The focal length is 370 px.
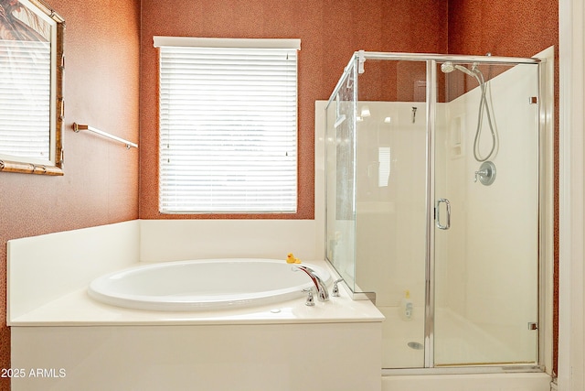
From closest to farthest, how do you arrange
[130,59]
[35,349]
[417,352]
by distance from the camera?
[35,349]
[417,352]
[130,59]

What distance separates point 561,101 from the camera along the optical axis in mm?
1709

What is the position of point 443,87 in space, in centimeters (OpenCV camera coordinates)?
(78, -55, 189)

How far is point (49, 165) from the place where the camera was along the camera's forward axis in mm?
1689

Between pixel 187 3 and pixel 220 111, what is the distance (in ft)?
2.82

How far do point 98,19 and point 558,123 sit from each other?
254cm

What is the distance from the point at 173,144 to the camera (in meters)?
2.81

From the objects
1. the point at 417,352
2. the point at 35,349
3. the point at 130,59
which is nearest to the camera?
the point at 35,349

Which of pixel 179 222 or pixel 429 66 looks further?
pixel 179 222

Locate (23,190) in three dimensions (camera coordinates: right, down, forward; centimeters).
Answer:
(-112, -2, 153)

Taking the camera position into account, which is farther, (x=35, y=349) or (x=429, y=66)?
(x=429, y=66)

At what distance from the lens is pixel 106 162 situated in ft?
7.51

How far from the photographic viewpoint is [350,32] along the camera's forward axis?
2.87 metres

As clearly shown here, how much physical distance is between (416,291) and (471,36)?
1.82 meters

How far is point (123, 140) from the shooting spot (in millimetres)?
2381

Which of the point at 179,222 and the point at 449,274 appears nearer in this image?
the point at 449,274

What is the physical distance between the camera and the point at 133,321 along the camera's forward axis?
146cm

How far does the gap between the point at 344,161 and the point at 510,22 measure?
123 cm

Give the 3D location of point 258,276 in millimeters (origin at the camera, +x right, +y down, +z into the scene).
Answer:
(-243, 570, 2613)

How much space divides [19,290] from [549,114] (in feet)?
8.23

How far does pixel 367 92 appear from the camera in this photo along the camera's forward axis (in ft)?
6.53

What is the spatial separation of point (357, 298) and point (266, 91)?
174 cm

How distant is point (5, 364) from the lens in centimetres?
143
